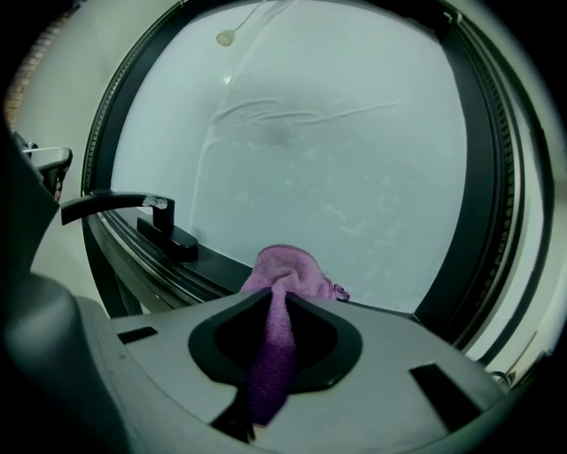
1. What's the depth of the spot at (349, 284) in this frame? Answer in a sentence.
The camera is separated from the spot at (349, 284) by 14.7 centimetres.
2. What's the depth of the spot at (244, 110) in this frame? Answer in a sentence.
The camera is separated from the spot at (244, 110) by 13.6 centimetres.
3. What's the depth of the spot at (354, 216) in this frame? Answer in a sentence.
The camera is separated from the spot at (354, 216) by 13.6 centimetres.
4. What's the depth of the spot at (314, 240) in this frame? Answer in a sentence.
The camera is separated from the spot at (314, 240) by 14.7 centimetres.
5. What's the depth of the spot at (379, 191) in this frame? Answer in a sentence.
The camera is separated from the spot at (379, 191) by 12.7 centimetres.
